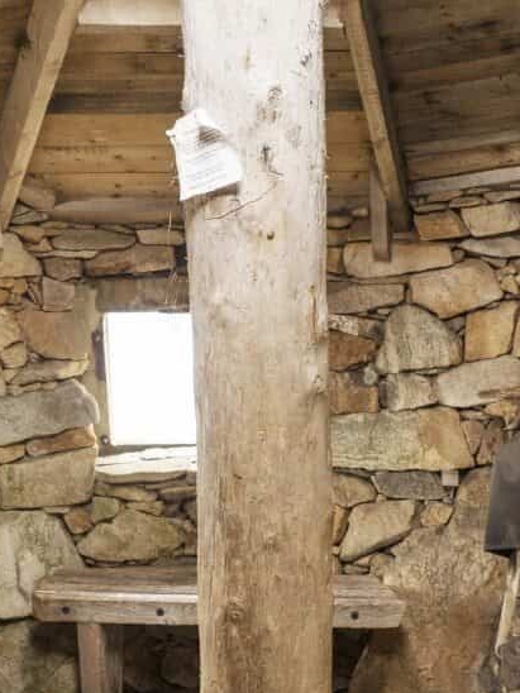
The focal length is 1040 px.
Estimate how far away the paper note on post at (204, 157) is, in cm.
185.9
